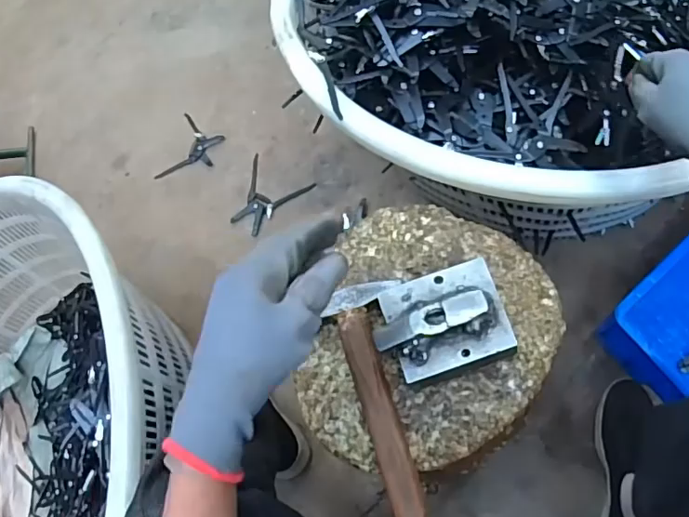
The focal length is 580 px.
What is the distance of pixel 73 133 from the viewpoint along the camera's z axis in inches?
47.61

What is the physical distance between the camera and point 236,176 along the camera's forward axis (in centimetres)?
100.1

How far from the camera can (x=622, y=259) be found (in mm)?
773

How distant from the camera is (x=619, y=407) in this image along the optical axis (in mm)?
676

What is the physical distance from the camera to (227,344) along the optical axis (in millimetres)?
310

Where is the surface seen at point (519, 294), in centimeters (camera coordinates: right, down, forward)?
(15.1, 2.9, 47.8)

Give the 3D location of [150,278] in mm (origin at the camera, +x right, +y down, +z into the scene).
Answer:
(-345, 26, 977)

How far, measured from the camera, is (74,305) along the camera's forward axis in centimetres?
88.9

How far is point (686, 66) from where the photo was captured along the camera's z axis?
0.335 meters

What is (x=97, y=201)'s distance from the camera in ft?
3.594

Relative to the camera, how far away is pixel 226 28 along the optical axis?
1.149 meters
